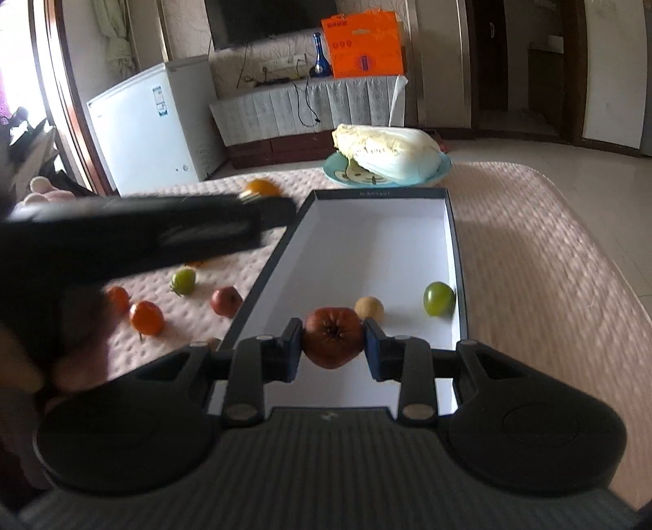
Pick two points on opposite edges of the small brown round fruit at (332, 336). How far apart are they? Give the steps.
Real span ≈ 2.7 cm
Edges: (332, 308), (332, 369)
Apparent span = 369 − 308 = 61 px
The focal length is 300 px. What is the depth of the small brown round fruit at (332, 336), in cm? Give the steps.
Distance from the camera = focal length × real span / apparent span = 300 × 2.7 / 61 = 13.3 cm
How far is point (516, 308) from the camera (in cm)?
23.7
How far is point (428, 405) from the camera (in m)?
0.058
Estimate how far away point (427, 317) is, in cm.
24.9
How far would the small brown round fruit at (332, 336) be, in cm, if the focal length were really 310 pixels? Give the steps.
Distance from the camera = focal length × real span / apparent span = 310 × 2.7 / 61 = 13.7 cm
